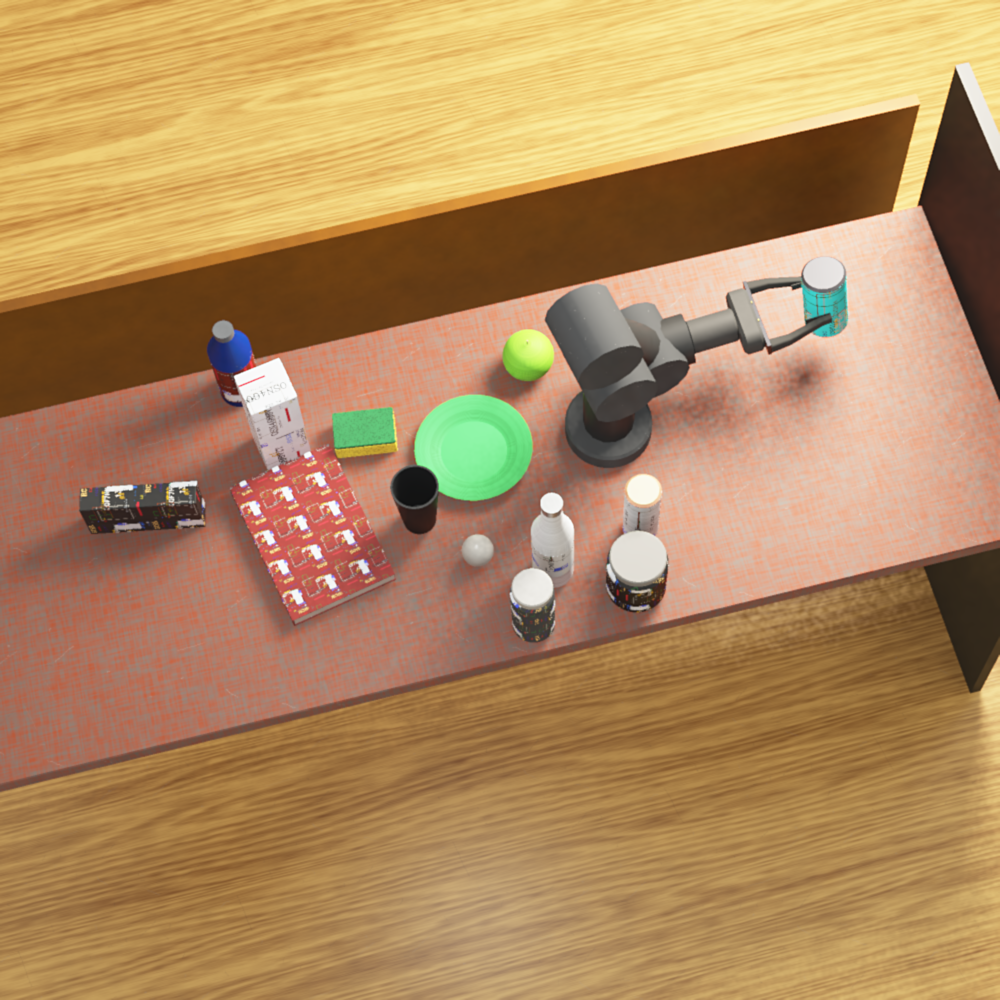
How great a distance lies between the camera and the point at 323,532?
3.04 metres

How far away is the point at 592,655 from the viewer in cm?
370.9

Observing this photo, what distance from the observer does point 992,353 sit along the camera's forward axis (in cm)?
310.2

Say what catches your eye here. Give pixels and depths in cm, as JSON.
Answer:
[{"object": "book", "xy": [312, 534], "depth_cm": 304.3}, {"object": "cup", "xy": [416, 497], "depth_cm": 305.7}]

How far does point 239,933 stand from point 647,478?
3.828 ft

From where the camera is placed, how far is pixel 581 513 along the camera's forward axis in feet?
10.06

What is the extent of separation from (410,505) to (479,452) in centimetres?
13.7

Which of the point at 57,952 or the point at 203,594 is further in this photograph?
the point at 57,952

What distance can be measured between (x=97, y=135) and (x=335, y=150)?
1.625 ft

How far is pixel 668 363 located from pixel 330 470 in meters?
0.53

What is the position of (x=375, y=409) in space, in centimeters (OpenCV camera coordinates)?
(-18.9, -13.7, 311.2)

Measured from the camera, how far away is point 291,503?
3065 millimetres

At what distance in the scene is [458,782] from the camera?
11.864 ft

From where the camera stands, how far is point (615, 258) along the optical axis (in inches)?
134.47

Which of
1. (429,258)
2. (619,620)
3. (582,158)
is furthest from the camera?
(582,158)

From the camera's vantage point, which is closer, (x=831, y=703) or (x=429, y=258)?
(x=429, y=258)

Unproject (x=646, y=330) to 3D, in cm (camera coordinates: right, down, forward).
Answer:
(21.2, -24.5, 296.9)

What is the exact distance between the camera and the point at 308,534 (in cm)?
304.3
